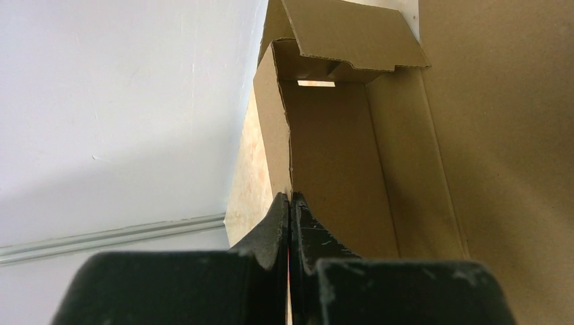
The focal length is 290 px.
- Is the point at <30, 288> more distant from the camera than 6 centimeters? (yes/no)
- no
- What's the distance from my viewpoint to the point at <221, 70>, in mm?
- It's about 463 millimeters away.
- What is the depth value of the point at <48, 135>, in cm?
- Looks like 44.4 centimeters.
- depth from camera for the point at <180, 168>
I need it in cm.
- 59.8 centimeters, roughly.
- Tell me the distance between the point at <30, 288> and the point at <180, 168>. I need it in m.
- Best guess: 0.601 meters.
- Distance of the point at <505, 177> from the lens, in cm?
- Somewhere near 13.9 centimeters.
